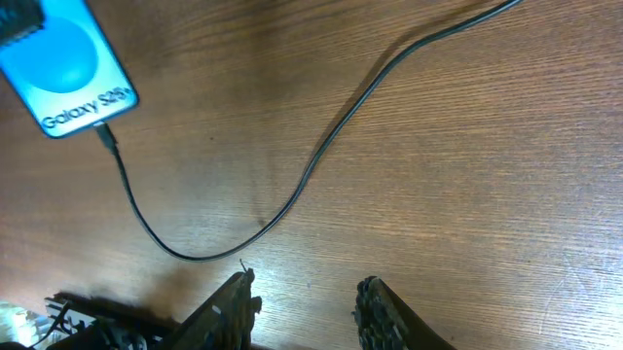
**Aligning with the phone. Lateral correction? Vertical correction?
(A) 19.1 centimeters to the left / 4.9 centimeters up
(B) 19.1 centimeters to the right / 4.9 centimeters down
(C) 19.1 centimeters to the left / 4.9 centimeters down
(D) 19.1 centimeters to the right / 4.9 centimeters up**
A

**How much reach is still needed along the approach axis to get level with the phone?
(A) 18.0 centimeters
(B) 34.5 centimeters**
A

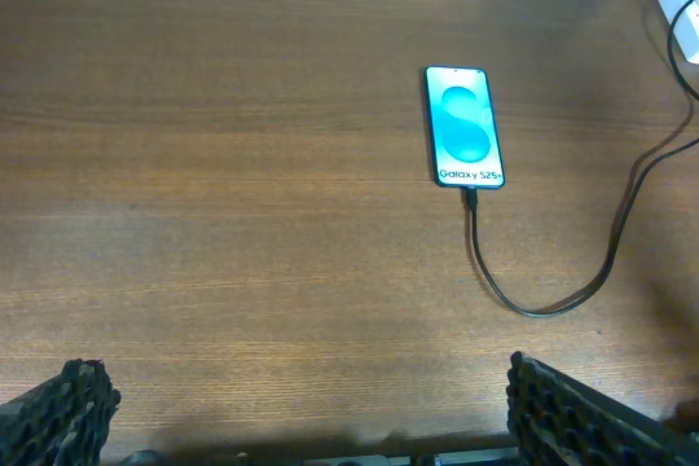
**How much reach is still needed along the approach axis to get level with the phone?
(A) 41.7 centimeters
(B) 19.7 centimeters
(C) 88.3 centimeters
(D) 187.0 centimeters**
A

